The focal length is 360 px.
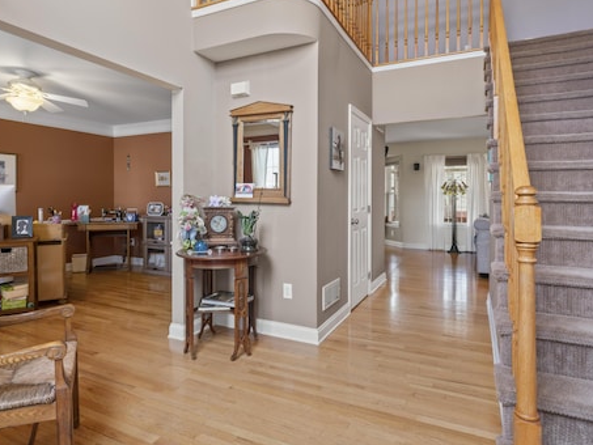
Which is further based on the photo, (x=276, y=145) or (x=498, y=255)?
(x=276, y=145)

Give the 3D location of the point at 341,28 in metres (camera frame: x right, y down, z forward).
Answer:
(0.40, -1.77, 3.15)

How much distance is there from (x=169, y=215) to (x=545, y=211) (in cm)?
516

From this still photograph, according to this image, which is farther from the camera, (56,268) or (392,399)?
(56,268)

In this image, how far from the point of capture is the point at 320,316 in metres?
2.98

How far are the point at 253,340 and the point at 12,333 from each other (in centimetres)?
218

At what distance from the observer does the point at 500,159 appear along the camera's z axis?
1832 mm

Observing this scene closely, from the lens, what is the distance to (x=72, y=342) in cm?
169

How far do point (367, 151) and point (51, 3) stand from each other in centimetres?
307

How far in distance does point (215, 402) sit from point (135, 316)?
6.33 feet

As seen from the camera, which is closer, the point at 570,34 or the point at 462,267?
the point at 570,34

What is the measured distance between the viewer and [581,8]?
4256 mm

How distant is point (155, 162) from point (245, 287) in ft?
15.1

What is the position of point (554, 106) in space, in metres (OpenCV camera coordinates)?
(1.96, -0.89, 2.68)

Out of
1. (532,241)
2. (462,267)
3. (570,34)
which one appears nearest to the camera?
(532,241)

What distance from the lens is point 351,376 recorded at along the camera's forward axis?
2.41 m

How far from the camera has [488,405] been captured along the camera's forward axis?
206 centimetres

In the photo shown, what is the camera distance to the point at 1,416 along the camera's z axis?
132 cm

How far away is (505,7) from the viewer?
456 centimetres

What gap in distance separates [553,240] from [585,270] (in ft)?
0.64

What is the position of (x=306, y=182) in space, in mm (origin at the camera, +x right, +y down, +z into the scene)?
(84, -331, 2888)

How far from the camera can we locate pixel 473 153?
24.3 feet

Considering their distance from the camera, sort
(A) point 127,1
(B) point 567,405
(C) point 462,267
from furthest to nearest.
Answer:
(C) point 462,267 → (A) point 127,1 → (B) point 567,405
